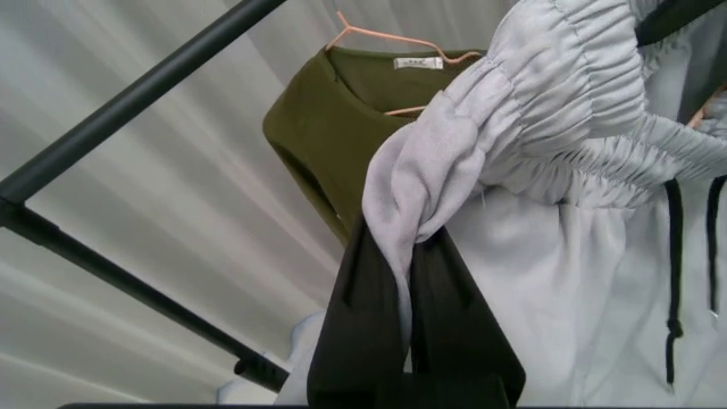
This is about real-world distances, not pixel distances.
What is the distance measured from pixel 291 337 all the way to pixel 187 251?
590mm

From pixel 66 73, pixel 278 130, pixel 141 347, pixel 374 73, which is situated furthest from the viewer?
pixel 141 347

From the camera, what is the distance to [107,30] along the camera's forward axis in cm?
80.9

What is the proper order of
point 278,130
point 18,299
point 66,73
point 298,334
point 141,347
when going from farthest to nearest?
point 298,334 > point 141,347 > point 18,299 > point 66,73 > point 278,130

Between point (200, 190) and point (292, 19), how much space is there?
542mm

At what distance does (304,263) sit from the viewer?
1.402 m

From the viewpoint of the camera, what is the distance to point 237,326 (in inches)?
51.66

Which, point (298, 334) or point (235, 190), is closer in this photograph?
point (235, 190)

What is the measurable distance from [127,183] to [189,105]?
0.276m

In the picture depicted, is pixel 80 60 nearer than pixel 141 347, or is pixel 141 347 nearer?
pixel 80 60

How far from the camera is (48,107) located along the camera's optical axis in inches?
32.63

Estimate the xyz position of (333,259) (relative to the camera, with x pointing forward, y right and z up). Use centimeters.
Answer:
(143.3, -10.8, -20.6)

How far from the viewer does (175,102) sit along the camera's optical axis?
0.923m

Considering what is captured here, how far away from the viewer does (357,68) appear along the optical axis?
19.17 inches

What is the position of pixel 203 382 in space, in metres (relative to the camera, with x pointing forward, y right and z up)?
(1.444, -0.622, -0.694)

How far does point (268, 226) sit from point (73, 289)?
0.570 m

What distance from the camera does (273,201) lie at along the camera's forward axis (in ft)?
3.927

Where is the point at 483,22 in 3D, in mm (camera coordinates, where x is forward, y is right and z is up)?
(1268, 424, 642)

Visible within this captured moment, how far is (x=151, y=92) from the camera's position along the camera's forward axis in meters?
0.361

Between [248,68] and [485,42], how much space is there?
854mm

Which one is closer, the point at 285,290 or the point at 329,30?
the point at 329,30

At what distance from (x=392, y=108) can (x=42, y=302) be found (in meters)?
1.132

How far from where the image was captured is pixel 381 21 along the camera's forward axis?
1.071 meters
